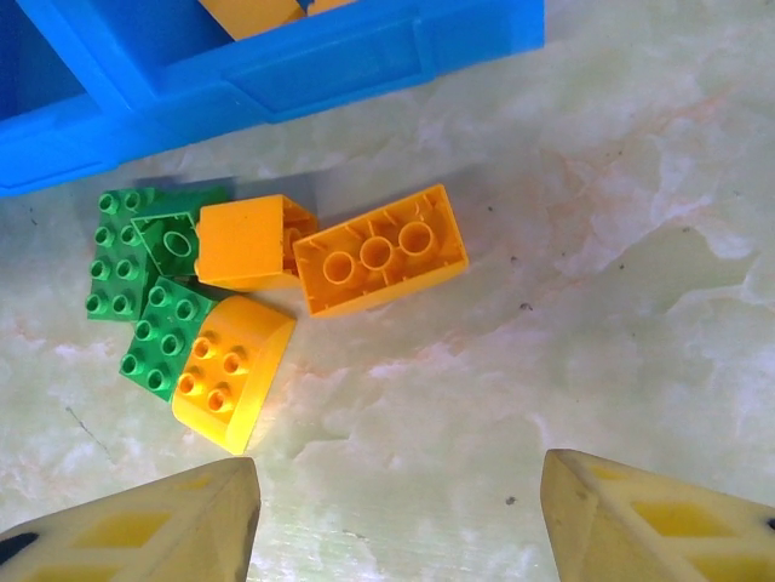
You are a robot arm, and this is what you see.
In standard pixel coordinates, does the orange brick near 246,235 have a larger x-coordinate than the orange-yellow brick near 400,249?
no
Sliding the orange brick near 246,235 away from the orange-yellow brick near 400,249? Push it left or right, as the camera sees it?
left
